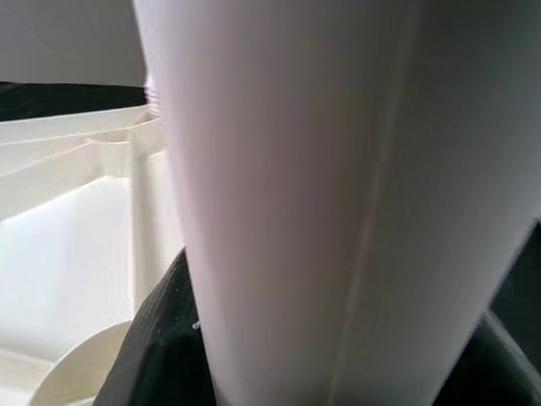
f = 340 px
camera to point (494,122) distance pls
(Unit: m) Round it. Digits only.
0.04
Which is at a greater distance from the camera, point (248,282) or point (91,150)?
point (91,150)
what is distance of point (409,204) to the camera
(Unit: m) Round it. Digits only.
0.05
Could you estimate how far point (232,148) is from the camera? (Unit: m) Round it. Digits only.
0.05
